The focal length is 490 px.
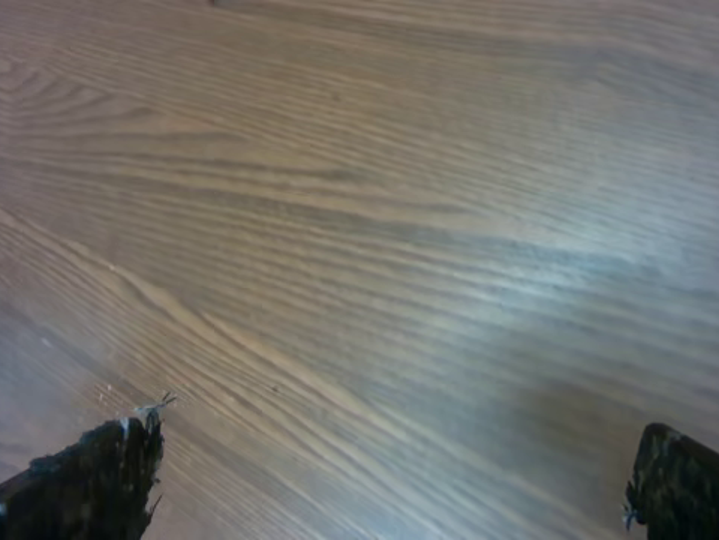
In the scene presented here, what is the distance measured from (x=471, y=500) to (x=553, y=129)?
0.198 m

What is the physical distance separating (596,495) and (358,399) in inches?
5.22

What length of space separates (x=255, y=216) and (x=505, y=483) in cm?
21.9

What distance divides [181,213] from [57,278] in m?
0.136

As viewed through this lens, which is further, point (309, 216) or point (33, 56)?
point (33, 56)

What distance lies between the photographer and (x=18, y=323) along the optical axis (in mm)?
426

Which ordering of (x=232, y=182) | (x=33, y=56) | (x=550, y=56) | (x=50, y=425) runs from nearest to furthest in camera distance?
(x=550, y=56)
(x=232, y=182)
(x=50, y=425)
(x=33, y=56)

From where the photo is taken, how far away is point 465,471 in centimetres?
25.2

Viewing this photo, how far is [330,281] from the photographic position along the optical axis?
0.975 feet

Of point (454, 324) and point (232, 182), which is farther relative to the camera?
point (232, 182)

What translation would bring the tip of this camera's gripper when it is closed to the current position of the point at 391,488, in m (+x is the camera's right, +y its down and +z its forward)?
(0.010, 0.087, 0.175)

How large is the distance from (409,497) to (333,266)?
138 millimetres

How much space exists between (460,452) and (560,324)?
86 millimetres

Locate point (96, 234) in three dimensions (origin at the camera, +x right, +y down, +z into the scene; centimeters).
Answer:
(-20.2, -2.7, 39.2)

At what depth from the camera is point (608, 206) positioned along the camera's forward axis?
0.230 meters

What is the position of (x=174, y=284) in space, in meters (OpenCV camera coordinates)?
(-0.129, 0.010, 0.353)

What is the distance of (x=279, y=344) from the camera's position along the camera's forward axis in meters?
0.310

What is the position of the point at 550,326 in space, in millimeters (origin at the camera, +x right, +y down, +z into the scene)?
(97, 28, 238)

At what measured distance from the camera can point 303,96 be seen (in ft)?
1.036

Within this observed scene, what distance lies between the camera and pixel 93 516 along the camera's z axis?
81mm

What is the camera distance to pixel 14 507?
0.065 meters

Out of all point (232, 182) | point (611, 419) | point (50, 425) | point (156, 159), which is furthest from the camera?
point (50, 425)

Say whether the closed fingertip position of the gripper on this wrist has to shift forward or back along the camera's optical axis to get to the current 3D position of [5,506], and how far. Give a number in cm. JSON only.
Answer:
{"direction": "back", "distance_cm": 3.1}

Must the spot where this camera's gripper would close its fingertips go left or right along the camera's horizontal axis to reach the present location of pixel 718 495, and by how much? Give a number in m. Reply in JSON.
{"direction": "right", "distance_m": 0.045}

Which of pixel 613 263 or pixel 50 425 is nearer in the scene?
pixel 613 263

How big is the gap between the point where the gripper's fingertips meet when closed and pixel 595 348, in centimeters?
17.1

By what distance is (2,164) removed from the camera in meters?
0.454
